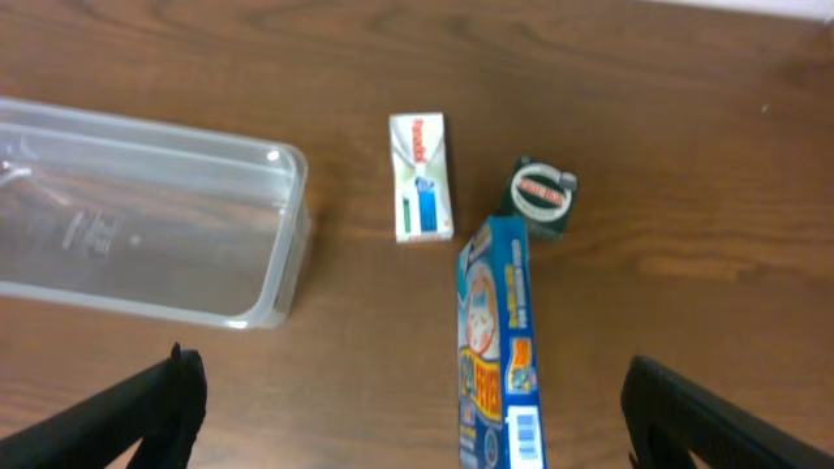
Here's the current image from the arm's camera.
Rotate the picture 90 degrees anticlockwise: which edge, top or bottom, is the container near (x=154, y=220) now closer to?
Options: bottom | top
bottom
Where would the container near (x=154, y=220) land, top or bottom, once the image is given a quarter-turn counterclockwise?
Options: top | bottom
bottom
